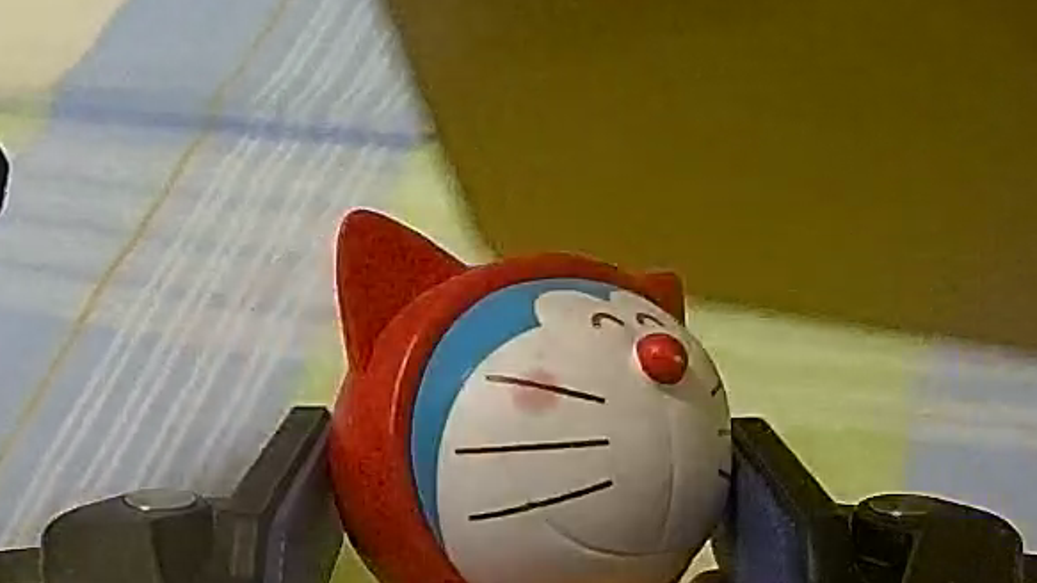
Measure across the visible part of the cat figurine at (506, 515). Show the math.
Real size ≈ 3.5 cm
Endpoints: (339, 509), (718, 523)
Size in pixels = √((718 − 339)² + (523 − 509)²) = 379 px
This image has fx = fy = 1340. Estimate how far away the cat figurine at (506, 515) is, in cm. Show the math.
Distance = focal length × real size ÷ size in pixels = 1340 × 3.5 ÷ 379 = 12.4 cm
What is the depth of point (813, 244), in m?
0.281
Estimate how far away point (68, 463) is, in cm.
32.1
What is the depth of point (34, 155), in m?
0.418
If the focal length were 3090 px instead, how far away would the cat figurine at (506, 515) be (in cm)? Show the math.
Distance = focal length × real size ÷ size in pixels = 3090 × 3.5 ÷ 379 = 28.5 cm
